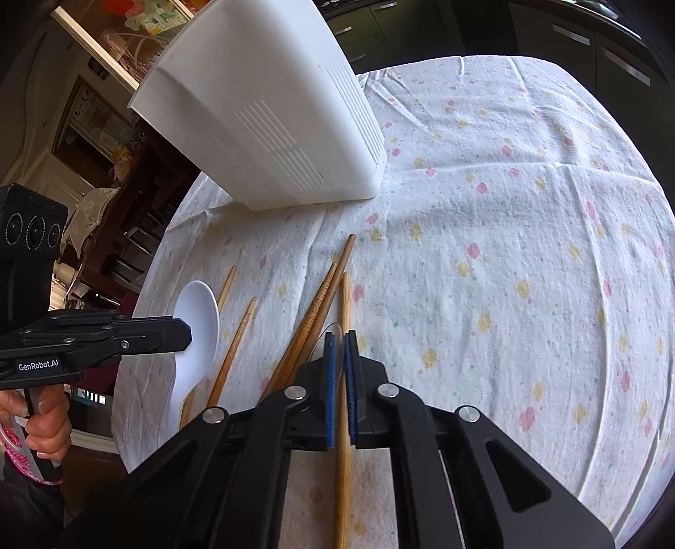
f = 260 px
Q: Length of the straight line joining pixel (252, 139) and the flowered tablecloth at (506, 262) (m)?
A: 0.160 m
Q: Compared with pixel (429, 221), is the flowered tablecloth at (506, 262) farther from the camera? Return a boolean.
A: False
Q: Let me know the depth of the pale chopstick at (342, 479). Report lengths in m.
A: 0.100 m
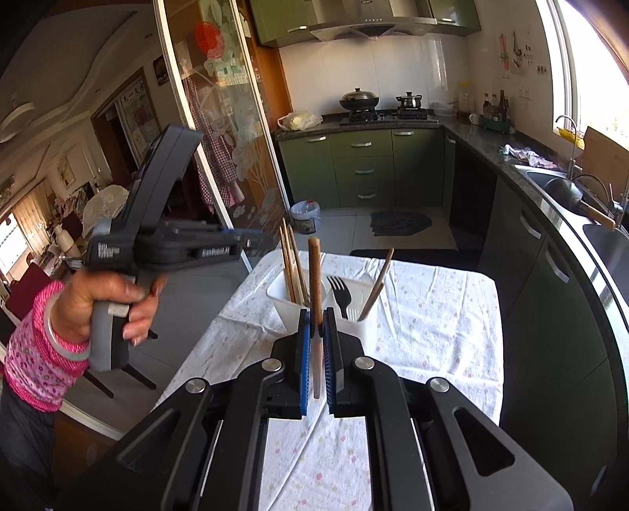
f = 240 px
Q: Length of the straight line joining pixel (421, 314) and the brown chopstick at (315, 283) (m)?
A: 0.370 m
Q: Compared with pixel (271, 215), is the brown chopstick at (315, 283) farther from the camera? Return a boolean.
A: False
Q: Let me know the depth of pixel (421, 314). Report lengths in m.
A: 0.418 m
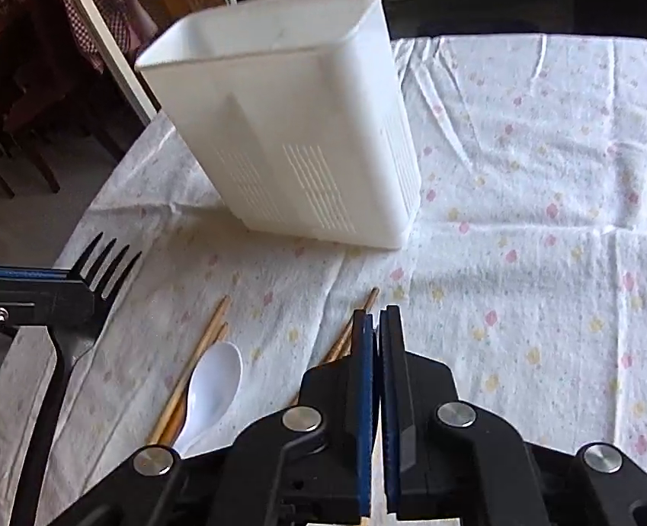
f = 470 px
Q: Length of the straight line joining pixel (385, 80) and pixel (555, 135) (m)?
A: 0.172 m
Q: Compared with pixel (576, 14), is pixel (554, 3) farther from the camera? Return a boolean.
A: True
Q: Let me know the depth of pixel (437, 329). Report lengths in m.
A: 0.264 m
